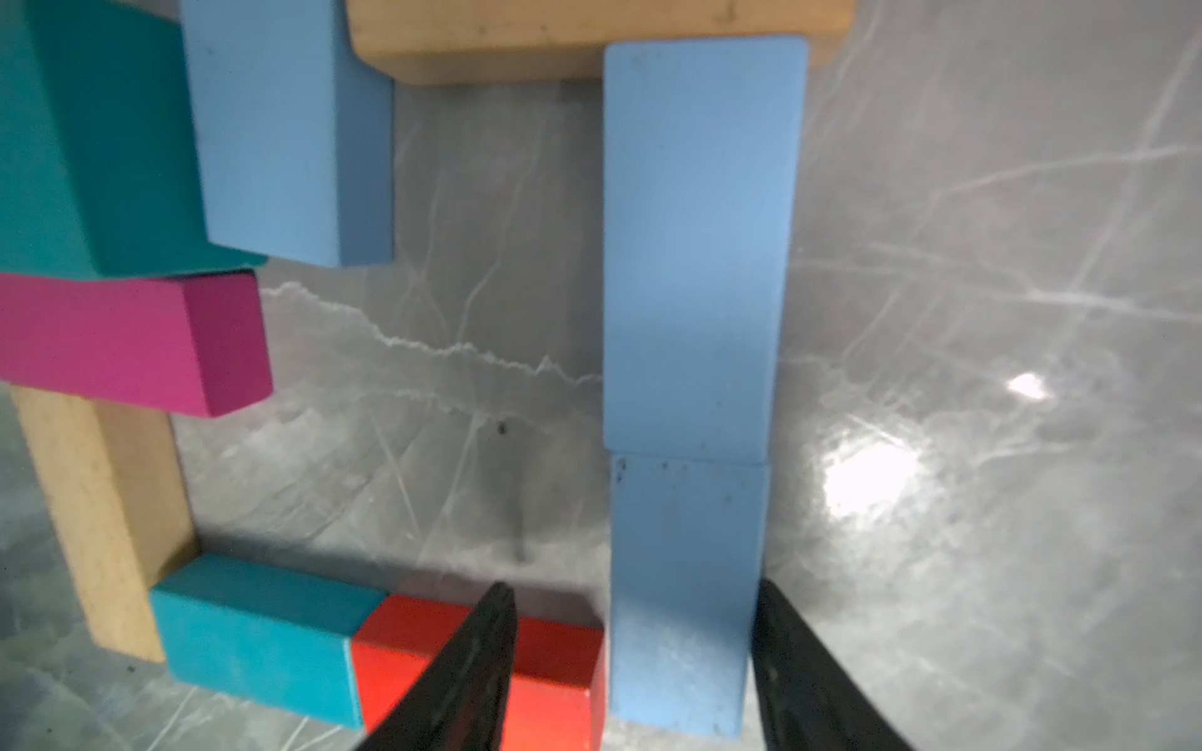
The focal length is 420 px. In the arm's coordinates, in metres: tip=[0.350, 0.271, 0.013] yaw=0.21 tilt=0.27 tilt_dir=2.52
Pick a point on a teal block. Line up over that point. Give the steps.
Teal block: pixel (261, 624)
Going straight down, the gripper lands at: (631, 613)
Gap right in the image ~ -0.088 m
Gap up in the image ~ -0.008 m
Image right, in the arm's axes = (cos(yaw), sin(yaw)) = (cos(0.21), sin(0.21)) = (0.978, 0.208)
Image up, in the arm's axes = (-sin(yaw), cos(yaw)) = (-0.208, 0.978)
Move = gap right * image right + gap up * image up = -0.088 * (0.978, 0.208) + (-0.008) * (-0.208, 0.978) = (-0.084, -0.026) m
New position = tip + move = (0.350, 0.271) + (-0.084, -0.026) = (0.266, 0.245) m
Distance to move = sqrt((-0.084)**2 + (-0.026)**2) = 0.088 m
Lined up to begin with (within 0.02 m)? 0.088 >= 0.02, so no
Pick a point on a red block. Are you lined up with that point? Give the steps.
Red block: pixel (558, 671)
Going straight down, the gripper lands at: (631, 613)
Gap right in the image ~ -0.016 m
Gap up in the image ~ -0.012 m
Image right, in the arm's axes = (cos(yaw), sin(yaw)) = (cos(0.21), sin(0.21)) = (0.978, 0.208)
Image up, in the arm's axes = (-sin(yaw), cos(yaw)) = (-0.208, 0.978)
Move = gap right * image right + gap up * image up = -0.016 * (0.978, 0.208) + (-0.012) * (-0.208, 0.978) = (-0.013, -0.015) m
New position = tip + move = (0.350, 0.271) + (-0.013, -0.015) = (0.337, 0.256) m
Distance to move = sqrt((-0.013)**2 + (-0.015)**2) = 0.01985 m
Lined up (within 0.02 m)? 0.01985 < 0.02, so yes
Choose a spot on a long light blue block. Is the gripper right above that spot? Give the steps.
Long light blue block: pixel (699, 261)
Going straight down, the gripper lands at: (631, 613)
Gap right in the image ~ 0.010 m
Gap up in the image ~ 0.071 m
Image right, in the arm's axes = (cos(yaw), sin(yaw)) = (cos(0.21), sin(0.21)) = (0.978, 0.208)
Image up, in the arm's axes = (-sin(yaw), cos(yaw)) = (-0.208, 0.978)
Move = gap right * image right + gap up * image up = 0.010 * (0.978, 0.208) + 0.071 * (-0.208, 0.978) = (-0.005, 0.072) m
New position = tip + move = (0.350, 0.271) + (-0.005, 0.072) = (0.345, 0.343) m
Distance to move = sqrt((-0.005)**2 + 0.072**2) = 0.072 m
Lined up (within 0.02 m)? 0.072 >= 0.02, so no
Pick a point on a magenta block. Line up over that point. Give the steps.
Magenta block: pixel (129, 339)
Going straight down, the gripper lands at: (631, 613)
Gap right in the image ~ -0.105 m
Gap up in the image ~ 0.056 m
Image right, in the arm's axes = (cos(yaw), sin(yaw)) = (cos(0.21), sin(0.21)) = (0.978, 0.208)
Image up, in the arm's axes = (-sin(yaw), cos(yaw)) = (-0.208, 0.978)
Move = gap right * image right + gap up * image up = -0.105 * (0.978, 0.208) + 0.056 * (-0.208, 0.978) = (-0.114, 0.033) m
New position = tip + move = (0.350, 0.271) + (-0.114, 0.033) = (0.236, 0.304) m
Distance to move = sqrt((-0.114)**2 + 0.033**2) = 0.119 m
Lined up to begin with (within 0.02 m)? 0.119 >= 0.02, so no
